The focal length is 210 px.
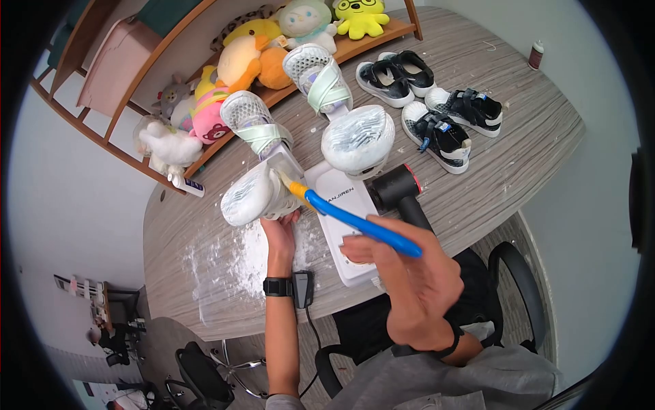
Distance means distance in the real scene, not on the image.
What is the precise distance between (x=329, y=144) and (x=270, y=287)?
28.9 cm

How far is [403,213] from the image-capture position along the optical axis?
332 millimetres

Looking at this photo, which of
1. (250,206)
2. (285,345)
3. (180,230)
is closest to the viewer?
(250,206)

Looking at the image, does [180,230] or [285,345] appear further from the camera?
[180,230]

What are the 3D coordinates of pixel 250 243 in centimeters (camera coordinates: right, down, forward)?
(-18.6, 10.1, 47.3)

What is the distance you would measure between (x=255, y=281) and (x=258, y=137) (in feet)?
1.036

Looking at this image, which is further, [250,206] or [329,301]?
[329,301]

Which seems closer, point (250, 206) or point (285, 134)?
point (250, 206)

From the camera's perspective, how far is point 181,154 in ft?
1.657

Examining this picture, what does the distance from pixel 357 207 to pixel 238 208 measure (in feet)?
0.626

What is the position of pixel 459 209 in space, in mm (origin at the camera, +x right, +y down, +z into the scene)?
(233, 14, 318)

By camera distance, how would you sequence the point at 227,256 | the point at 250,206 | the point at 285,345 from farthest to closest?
the point at 227,256 → the point at 285,345 → the point at 250,206

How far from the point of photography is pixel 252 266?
0.451 meters

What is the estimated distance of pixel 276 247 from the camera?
35.6 centimetres

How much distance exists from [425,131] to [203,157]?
63.3 cm

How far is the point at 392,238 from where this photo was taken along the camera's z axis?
0.491ft

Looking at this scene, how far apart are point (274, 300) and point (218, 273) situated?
0.796 feet

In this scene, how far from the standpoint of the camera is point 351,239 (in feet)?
0.592

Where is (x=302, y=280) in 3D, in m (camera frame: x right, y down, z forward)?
(-0.045, 0.140, 0.353)

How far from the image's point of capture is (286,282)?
363 mm

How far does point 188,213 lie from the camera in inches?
25.04

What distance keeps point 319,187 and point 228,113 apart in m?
0.199

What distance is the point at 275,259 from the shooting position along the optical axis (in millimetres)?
359
